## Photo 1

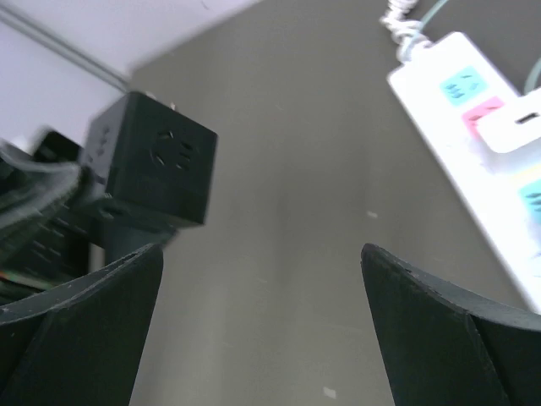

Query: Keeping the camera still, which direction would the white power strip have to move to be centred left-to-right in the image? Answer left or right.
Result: left
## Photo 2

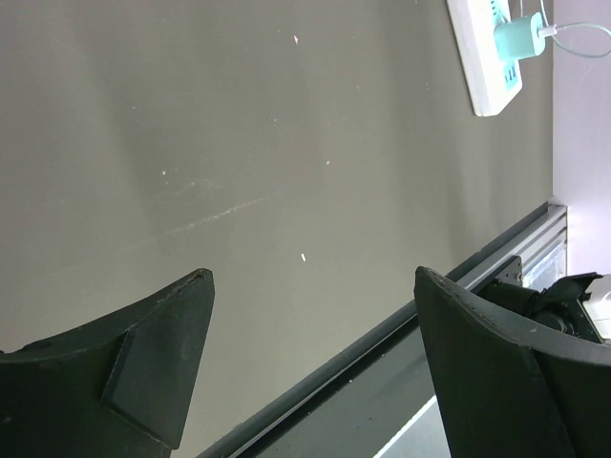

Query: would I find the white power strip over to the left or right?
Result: right
